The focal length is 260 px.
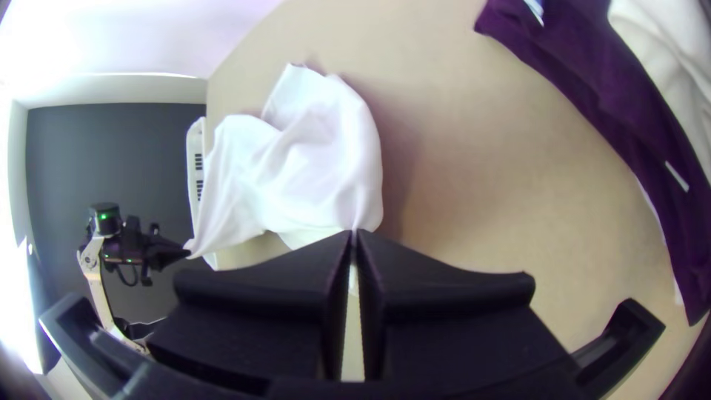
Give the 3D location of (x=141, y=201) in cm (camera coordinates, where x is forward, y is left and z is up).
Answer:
(111.2, 128.2, -18.7)

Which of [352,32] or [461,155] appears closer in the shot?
[461,155]

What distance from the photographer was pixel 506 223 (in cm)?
18.2

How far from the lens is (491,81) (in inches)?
7.23

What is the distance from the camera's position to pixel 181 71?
0.888 m

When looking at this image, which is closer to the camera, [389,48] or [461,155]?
[461,155]

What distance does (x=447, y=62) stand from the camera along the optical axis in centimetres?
20.9

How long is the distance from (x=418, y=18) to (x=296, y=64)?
210mm

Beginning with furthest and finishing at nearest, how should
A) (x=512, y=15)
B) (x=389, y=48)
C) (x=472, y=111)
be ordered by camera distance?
(x=389, y=48) → (x=472, y=111) → (x=512, y=15)

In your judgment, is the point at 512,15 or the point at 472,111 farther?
the point at 472,111

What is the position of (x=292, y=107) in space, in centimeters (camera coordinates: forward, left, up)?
(34.5, 8.9, 8.8)

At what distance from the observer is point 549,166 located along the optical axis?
15.6 centimetres

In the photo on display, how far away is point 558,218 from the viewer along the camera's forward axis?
5.95 inches

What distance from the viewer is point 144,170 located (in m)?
1.159

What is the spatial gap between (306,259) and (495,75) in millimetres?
202

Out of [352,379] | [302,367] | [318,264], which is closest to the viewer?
[302,367]

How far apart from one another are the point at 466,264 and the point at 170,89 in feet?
5.064

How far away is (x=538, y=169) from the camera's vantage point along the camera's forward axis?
163mm

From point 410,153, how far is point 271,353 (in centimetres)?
22.8

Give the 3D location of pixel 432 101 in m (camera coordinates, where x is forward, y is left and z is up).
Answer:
(0.223, -0.071, 0.064)

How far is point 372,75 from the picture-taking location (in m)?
0.269

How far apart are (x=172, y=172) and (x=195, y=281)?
5.493 feet

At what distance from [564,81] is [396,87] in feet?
0.536
